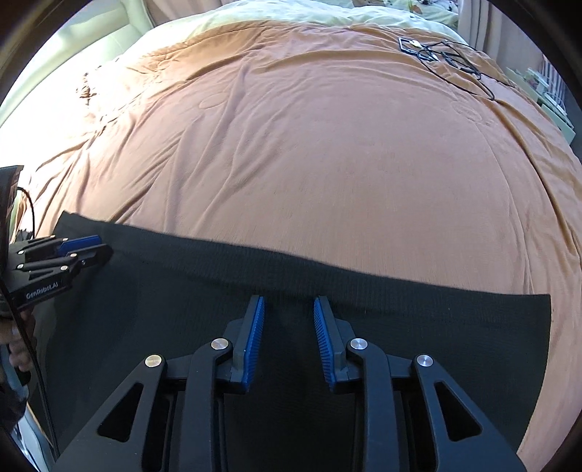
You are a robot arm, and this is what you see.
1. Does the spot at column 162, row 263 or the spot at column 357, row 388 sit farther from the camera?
The spot at column 162, row 263.
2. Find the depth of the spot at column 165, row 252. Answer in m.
0.171 m.
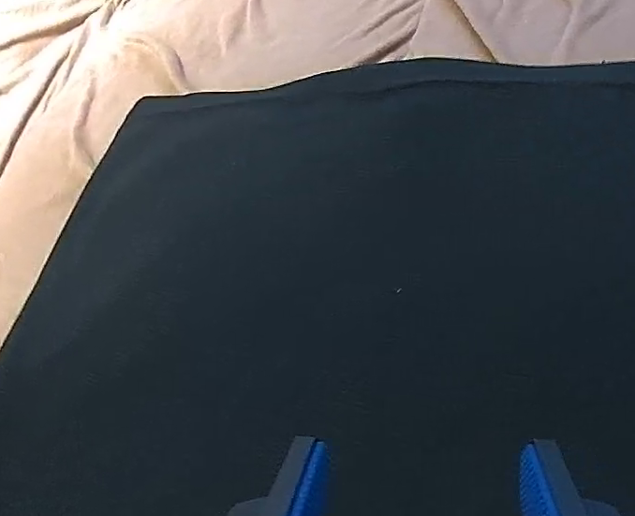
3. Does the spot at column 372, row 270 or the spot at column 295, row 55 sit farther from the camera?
The spot at column 295, row 55.
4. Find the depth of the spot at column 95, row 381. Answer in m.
0.304 m.
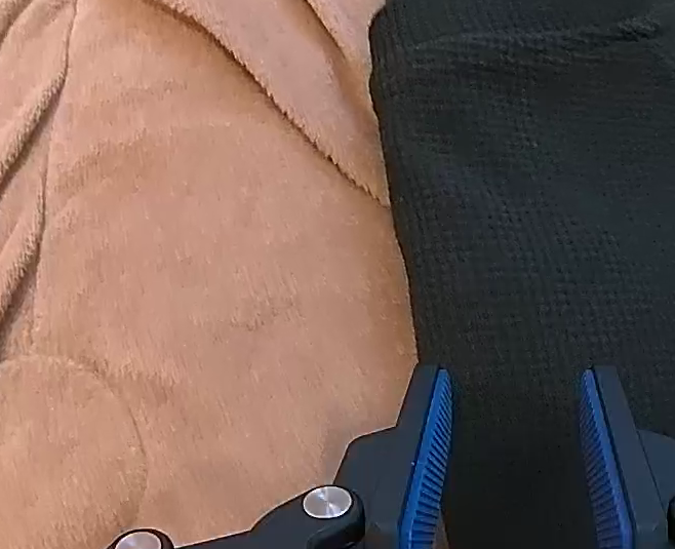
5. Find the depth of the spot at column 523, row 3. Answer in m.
0.155 m.
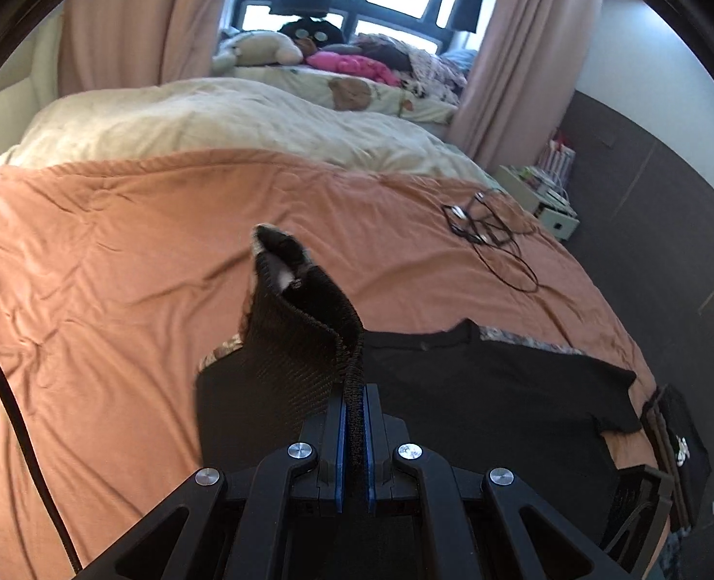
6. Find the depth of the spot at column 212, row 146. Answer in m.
0.486 m.
